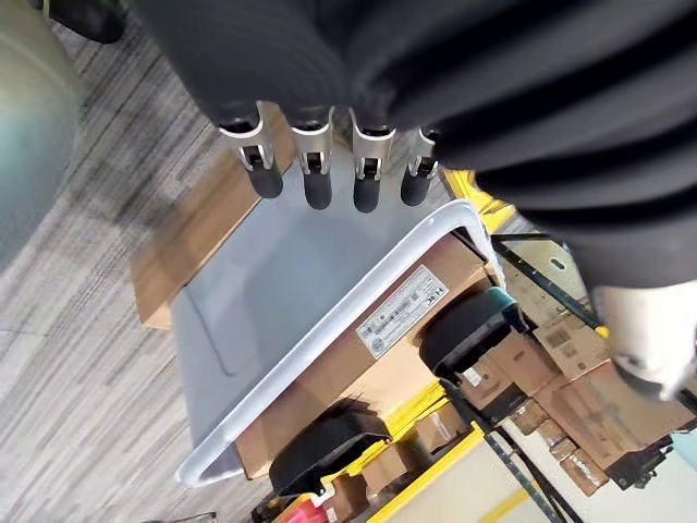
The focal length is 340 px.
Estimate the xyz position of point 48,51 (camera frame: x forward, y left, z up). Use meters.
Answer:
(0.182, 0.167, 0.123)

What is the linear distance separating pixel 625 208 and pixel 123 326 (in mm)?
1000

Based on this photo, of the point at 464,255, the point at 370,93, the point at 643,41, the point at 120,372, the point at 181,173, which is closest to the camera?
the point at 643,41

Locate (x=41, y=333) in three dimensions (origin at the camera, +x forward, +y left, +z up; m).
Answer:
(0.743, 0.690, -0.120)

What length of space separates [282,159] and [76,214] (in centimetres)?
38.8

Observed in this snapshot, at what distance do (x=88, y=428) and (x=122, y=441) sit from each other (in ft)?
0.525

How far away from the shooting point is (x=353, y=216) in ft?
1.661

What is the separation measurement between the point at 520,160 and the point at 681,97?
0.026m

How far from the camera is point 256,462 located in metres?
0.450

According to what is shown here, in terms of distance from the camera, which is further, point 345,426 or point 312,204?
point 345,426

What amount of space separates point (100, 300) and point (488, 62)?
36.49 inches

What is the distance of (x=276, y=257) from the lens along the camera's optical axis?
0.568 metres

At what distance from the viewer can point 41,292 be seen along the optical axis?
0.685 meters

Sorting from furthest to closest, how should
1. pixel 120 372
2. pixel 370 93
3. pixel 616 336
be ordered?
pixel 120 372 → pixel 616 336 → pixel 370 93

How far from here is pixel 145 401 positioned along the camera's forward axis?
106.2 centimetres

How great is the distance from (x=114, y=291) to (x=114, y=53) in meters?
0.481

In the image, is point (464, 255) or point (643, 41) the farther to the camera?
point (464, 255)

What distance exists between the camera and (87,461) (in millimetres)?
1117

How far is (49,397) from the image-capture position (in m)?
0.865

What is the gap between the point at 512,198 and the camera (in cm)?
7.9

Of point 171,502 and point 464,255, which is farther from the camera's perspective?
point 171,502

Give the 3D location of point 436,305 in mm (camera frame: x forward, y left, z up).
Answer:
(405, -94, -31)

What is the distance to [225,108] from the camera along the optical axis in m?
0.082
